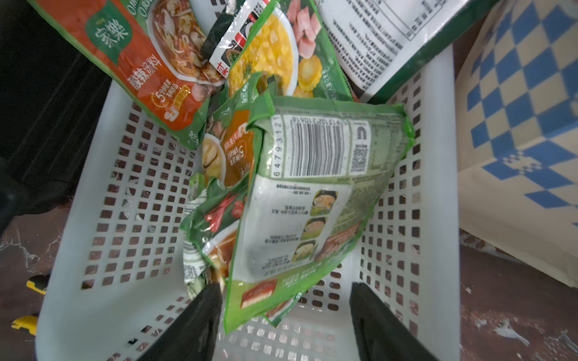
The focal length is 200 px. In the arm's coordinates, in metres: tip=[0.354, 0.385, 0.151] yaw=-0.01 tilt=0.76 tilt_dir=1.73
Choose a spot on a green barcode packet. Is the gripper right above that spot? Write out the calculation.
Green barcode packet: pixel (312, 203)
Spot straight below the gripper: (296, 276)
Offset right in the image ≈ 0.014 m
Offset up in the image ≈ 0.041 m
Image right, in the arm's axes = (cos(yaw), sin(yaw)) = (cos(-0.01), sin(-0.01)) = (1.000, -0.010)
Image up, in the arm's axes = (-sin(yaw), cos(yaw)) = (0.010, 1.000)
Move = offset right * image right + offset up * image up = 0.014 * (1.000, -0.010) + 0.041 * (0.010, 1.000) = (0.014, 0.041) m
New position = tip + move = (0.354, 0.385) + (0.014, 0.041) = (0.368, 0.426) m
Distance to move = sqrt(0.014^2 + 0.041^2) = 0.043 m
Lined up (within 0.02 m)? 0.043 >= 0.02, so no
